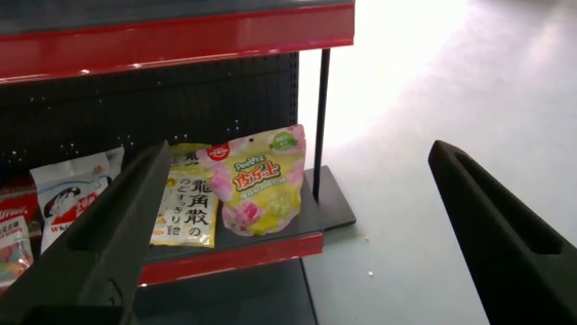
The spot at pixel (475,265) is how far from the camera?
approx. 100 mm
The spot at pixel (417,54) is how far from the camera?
approx. 2012 mm
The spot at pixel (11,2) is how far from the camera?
approx. 340 mm
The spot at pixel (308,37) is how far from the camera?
approx. 333 mm
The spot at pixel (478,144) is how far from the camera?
approx. 1561 mm
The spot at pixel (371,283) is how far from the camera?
approx. 1079 mm
